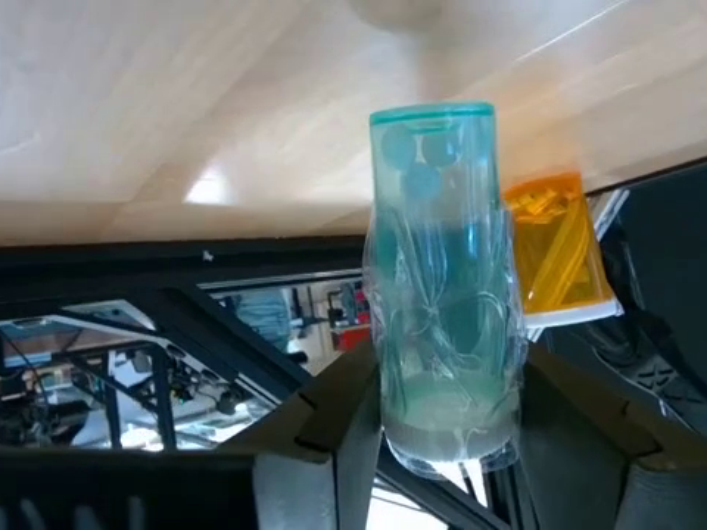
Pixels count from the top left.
Operator: How far from the spot at <192, 361> is the spot at <589, 330>? [cm]
Robot: The distance is about 38.4 cm.
Operator: Which is further into the scene, the spot at <93, 224> or the spot at <192, 361>?
Robot: That's the spot at <192, 361>.
Operator: camera distance: the spot at <589, 330> less than the spot at <96, 78>?
Robot: no
Operator: Determine whether the spot at <660, 392> or the spot at <27, 474> is closer to the camera.
Robot: The nearer one is the spot at <27, 474>.
Operator: Give an estimate of the distance between the spot at <660, 392> and the spot at <27, 474>. [cm]
Robot: I'd say 51.3 cm.
Operator: please estimate depth for the spot at <237, 212>
[cm]
Robot: It's about 18.3 cm away.
